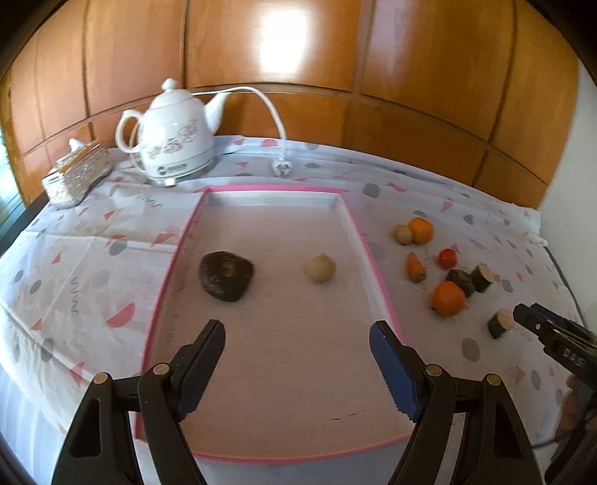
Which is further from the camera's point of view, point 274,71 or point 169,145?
point 274,71

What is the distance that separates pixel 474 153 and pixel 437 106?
0.554 ft

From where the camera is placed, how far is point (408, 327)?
7.69 inches

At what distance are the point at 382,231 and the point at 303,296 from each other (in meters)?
0.165

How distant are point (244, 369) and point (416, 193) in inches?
15.01

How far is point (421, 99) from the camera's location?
35.2cm

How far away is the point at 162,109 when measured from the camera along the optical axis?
27.2cm

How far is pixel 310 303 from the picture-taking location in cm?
20.3

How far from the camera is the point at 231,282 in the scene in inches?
7.27

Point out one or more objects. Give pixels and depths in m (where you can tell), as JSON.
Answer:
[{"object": "tissue box", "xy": [77, 175]}, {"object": "beige round fruit", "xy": [320, 269], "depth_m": 0.208}, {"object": "pink-rimmed tray", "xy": [373, 271], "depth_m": 0.202}, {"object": "white kettle", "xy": [175, 138], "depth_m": 0.299}, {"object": "dark brown fruit", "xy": [227, 276], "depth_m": 0.185}]

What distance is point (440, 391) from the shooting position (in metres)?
0.056

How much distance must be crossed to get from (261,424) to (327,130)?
0.514 metres

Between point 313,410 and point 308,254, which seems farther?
point 308,254

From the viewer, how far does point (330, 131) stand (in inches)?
17.37

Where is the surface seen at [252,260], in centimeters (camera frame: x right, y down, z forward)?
(-4.5, 0.2, 23.3)

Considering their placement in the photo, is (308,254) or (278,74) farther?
(278,74)

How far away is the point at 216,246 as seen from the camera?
24.3 cm

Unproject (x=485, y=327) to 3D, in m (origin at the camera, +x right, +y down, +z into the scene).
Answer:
(0.231, 0.083, 0.199)
